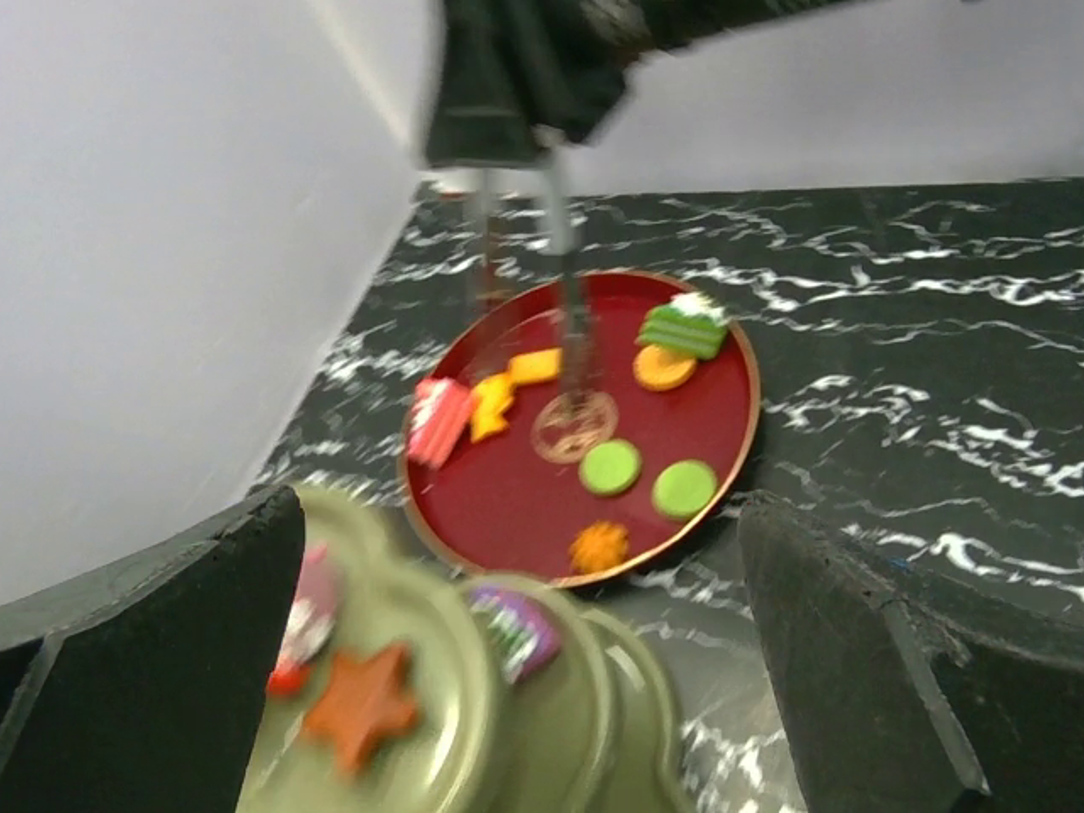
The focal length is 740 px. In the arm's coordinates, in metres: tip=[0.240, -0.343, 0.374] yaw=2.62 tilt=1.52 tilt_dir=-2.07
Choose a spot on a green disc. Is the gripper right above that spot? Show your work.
Green disc: pixel (610, 464)
Where the gripper would land: (739, 794)
Error right in the image ~ -0.061 m
Error up in the image ~ 0.234 m
Image right, in the arm's axes = (cos(yaw), sin(yaw)) = (cos(2.62), sin(2.62)) = (-0.867, 0.498)
Image up, in the arm's axes = (-sin(yaw), cos(yaw)) = (-0.498, -0.867)
Move = error right * image right + error up * image up = -0.061 * (-0.867, 0.498) + 0.234 * (-0.498, -0.867) = (-0.064, -0.233) m
Target = tip + move = (0.240, -0.343) + (-0.064, -0.233) = (0.176, -0.576) m
Length of the move = sqrt((-0.064)**2 + (-0.233)**2) = 0.242 m
Lined up (within 0.02 m)? 0.242 >= 0.02, so no
